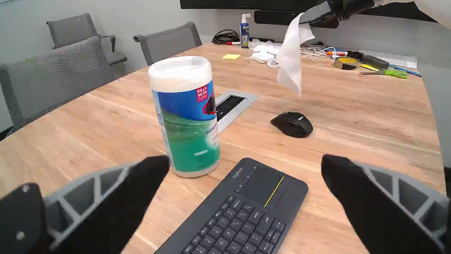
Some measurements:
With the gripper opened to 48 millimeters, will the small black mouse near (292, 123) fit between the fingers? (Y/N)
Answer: N.
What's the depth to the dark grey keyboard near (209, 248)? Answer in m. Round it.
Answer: 0.29 meters.
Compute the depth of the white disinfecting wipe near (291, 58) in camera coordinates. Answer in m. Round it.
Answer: 0.49 meters.
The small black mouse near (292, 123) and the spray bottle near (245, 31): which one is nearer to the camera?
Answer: The small black mouse.
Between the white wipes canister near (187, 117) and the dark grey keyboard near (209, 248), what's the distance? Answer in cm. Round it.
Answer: 20 centimeters.
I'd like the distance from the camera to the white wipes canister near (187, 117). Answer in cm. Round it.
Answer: 37 centimeters.
